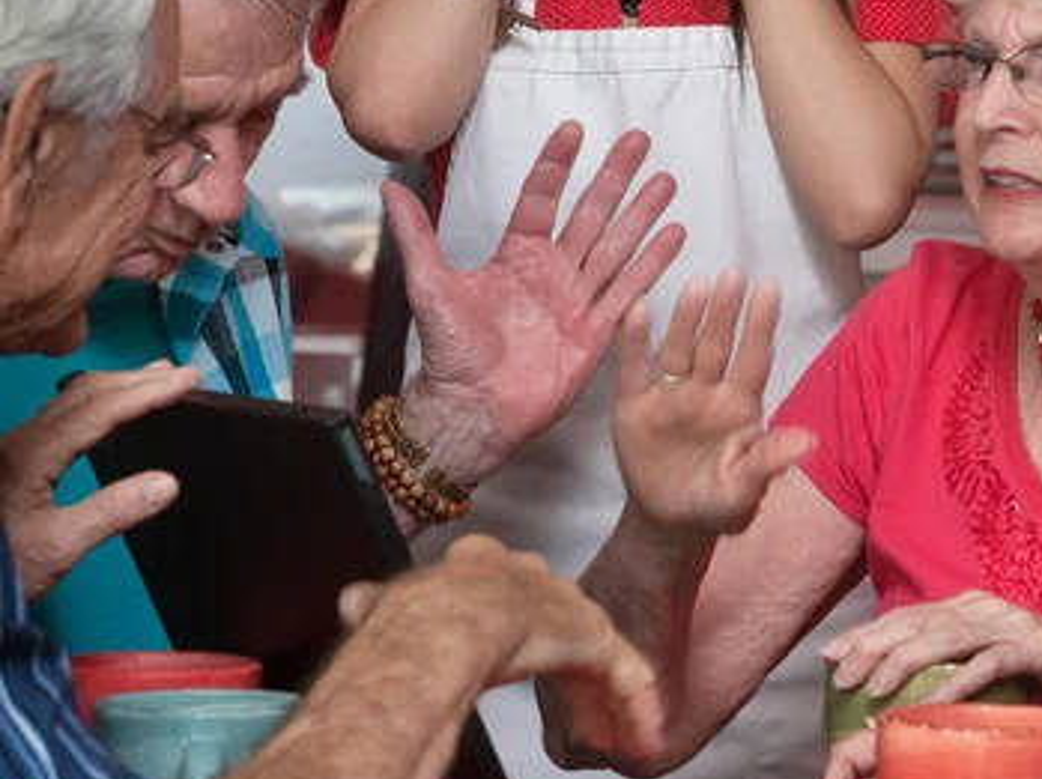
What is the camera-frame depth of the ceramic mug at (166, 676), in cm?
190.7
